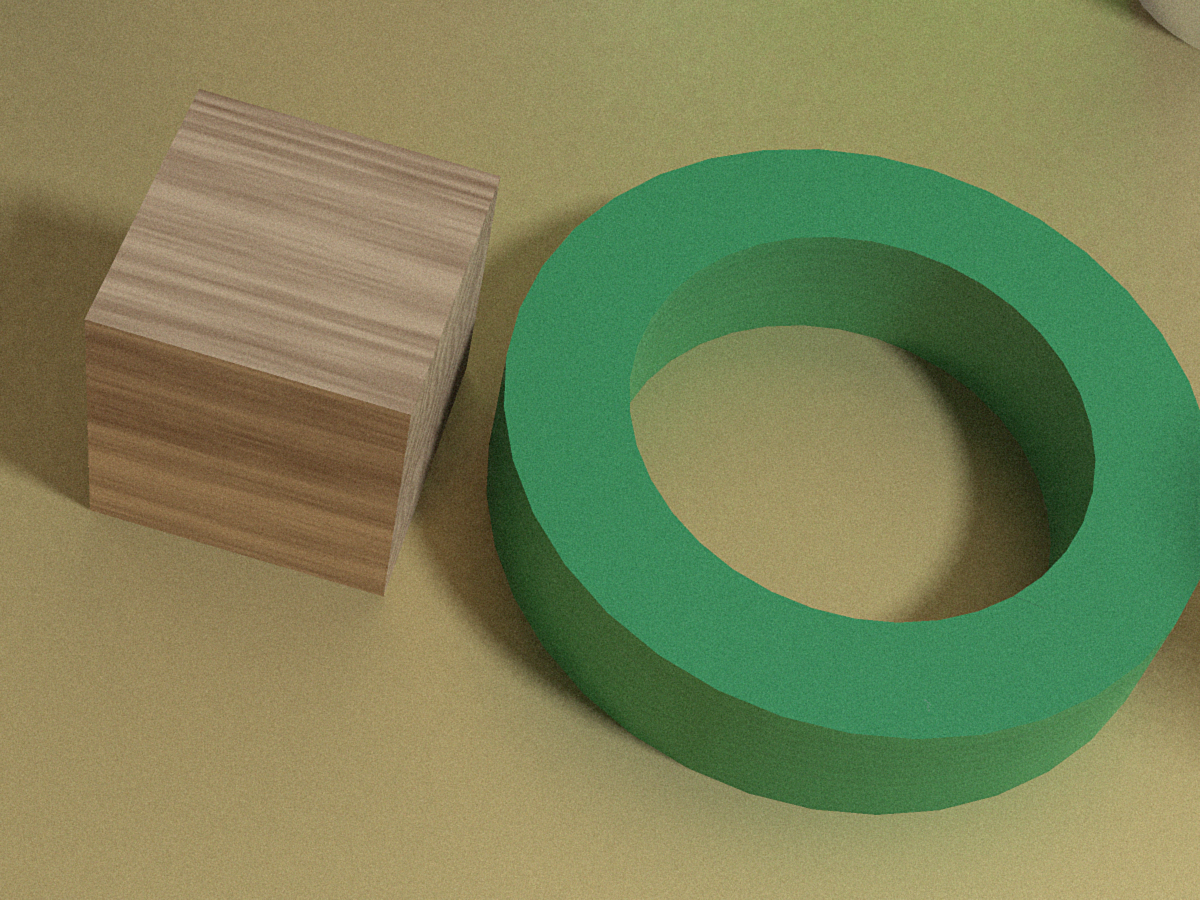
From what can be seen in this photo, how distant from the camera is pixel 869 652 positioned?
0.365 meters

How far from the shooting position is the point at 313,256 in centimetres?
36.1

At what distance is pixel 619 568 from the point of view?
36.7 centimetres

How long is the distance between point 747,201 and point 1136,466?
79 mm

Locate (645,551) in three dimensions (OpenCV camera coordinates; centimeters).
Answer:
(0.7, 1.5, 36.9)

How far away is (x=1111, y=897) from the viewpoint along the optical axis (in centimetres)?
37.4

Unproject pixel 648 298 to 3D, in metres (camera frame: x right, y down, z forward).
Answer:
(0.008, -0.025, 0.398)

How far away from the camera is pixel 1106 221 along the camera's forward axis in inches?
18.03

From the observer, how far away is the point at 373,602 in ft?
1.263

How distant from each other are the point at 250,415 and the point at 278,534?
0.095ft

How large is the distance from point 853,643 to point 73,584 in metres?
0.120

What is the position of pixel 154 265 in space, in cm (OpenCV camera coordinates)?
(-6.5, -2.7, 35.6)

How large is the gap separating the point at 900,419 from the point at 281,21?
0.138 metres

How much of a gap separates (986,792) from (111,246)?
17.3cm

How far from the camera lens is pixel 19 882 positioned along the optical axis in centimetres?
34.9

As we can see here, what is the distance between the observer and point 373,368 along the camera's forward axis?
35.1 centimetres

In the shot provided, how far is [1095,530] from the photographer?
1.261 feet
